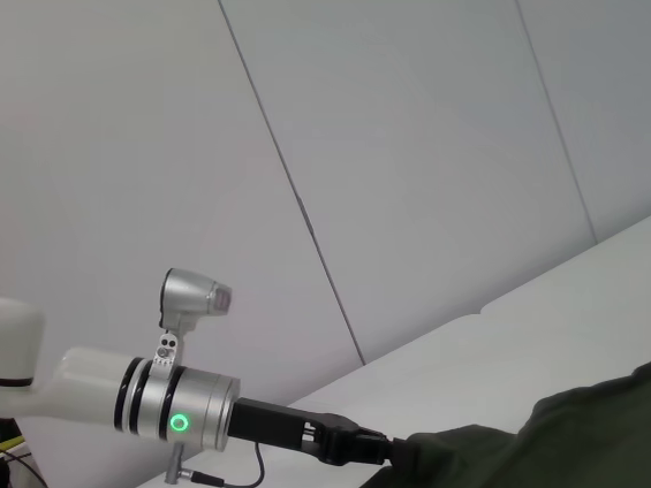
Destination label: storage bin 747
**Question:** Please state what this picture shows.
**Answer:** The picture shows a white and silver robot arm with a black gripper at the edge of a dark green cloth on a white surface.

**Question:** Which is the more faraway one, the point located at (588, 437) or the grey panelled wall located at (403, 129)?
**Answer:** the grey panelled wall

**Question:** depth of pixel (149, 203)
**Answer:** approximately 81.0 cm

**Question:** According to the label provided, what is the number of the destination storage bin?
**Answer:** The destination storage bin is number 747.

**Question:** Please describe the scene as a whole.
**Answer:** A white and silver robot arm with a black gripper reaches in from the left towards a dark green cloth on a white surface. A camera-like silver device is mounted on the arm, and a ring on the arm glows green. Behind them is a plain grey wall divided by thin dark seams, and the view is tilted.

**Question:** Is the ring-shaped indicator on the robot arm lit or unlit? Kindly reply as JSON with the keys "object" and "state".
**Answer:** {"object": "ring-shaped indicator", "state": "lit"}

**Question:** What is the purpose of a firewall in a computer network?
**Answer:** A firewall monitors network traffic and blocks or permits it according to security rules.

